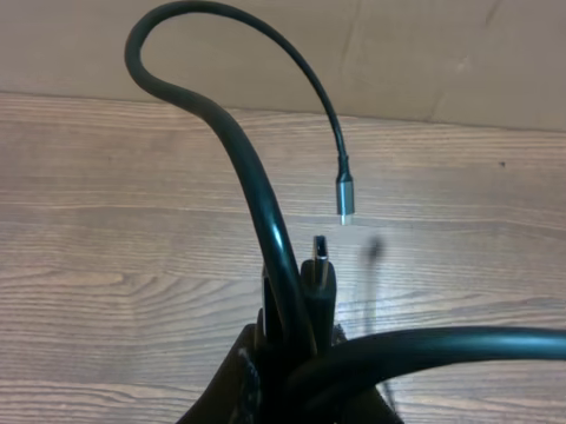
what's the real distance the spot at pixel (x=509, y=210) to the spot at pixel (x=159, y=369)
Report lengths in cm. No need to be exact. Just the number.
50
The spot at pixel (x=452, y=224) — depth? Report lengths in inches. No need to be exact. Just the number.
20
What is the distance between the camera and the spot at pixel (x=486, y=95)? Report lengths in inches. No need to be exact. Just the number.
20
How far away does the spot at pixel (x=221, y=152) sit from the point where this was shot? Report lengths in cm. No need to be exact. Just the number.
54
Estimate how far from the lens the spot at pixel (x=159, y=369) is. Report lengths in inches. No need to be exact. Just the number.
17
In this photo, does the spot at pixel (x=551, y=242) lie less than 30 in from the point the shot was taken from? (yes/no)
Yes
